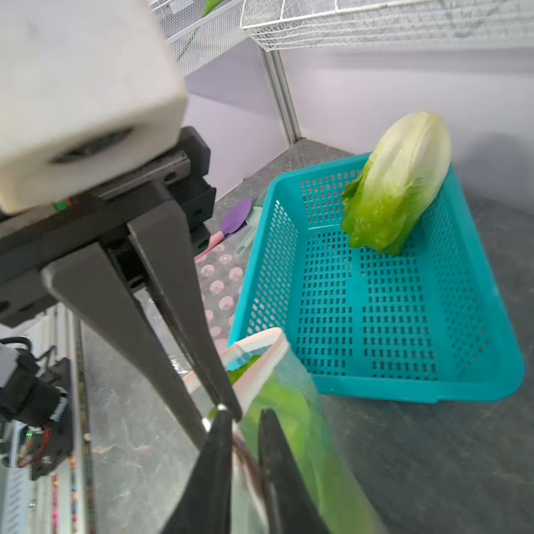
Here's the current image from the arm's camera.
Is the gap between the gripper fingertips and the cabbage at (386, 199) larger than 23 inches, measured in a straight line?
(A) Yes
(B) No
B
Which horizontal direction in the frame should the gripper slide to line up with the teal basket at (398, 329)?
(A) right
(B) left
A
Relative to the cabbage, is the teal basket at (398, 329) up or down in the image?
(A) up
(B) down
B
